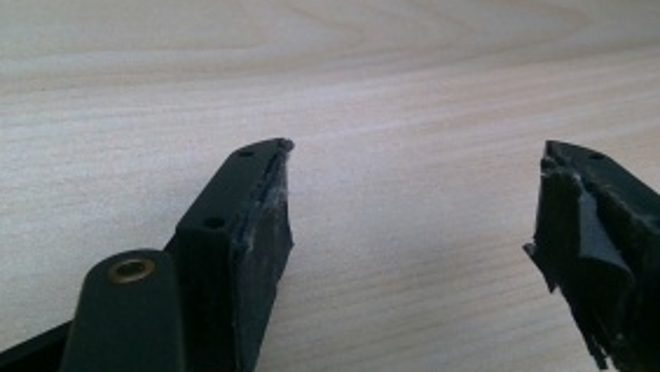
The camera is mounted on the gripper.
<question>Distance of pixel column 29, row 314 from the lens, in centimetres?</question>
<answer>10.2 cm</answer>
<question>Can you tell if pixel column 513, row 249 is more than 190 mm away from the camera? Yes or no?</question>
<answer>No</answer>
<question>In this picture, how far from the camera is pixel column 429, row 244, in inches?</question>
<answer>4.9 in</answer>
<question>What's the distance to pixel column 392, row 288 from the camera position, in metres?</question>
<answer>0.118 m</answer>
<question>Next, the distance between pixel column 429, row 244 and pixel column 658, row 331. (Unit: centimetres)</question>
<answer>6.1 cm</answer>
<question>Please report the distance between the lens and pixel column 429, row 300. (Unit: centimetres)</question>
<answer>11.9 cm</answer>
